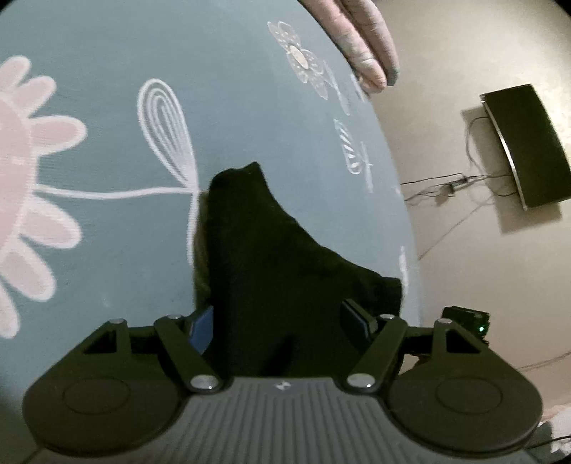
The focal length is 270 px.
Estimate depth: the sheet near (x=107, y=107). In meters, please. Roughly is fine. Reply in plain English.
Depth: 0.10 m.
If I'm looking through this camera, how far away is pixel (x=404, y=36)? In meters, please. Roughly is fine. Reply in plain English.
Maybe 1.35 m.
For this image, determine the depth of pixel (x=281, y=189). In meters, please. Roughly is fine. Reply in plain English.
The depth is 0.22 m.
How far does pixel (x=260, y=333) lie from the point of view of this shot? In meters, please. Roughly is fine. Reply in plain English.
About 0.16 m.
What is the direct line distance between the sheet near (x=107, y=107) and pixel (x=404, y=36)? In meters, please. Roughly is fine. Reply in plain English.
~2.14 m
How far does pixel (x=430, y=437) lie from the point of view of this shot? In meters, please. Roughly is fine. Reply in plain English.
It's 0.04 m away.
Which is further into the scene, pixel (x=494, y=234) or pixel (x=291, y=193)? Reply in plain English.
Pixel (x=494, y=234).
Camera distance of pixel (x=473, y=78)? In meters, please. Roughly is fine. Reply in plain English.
Close to 1.12 m.
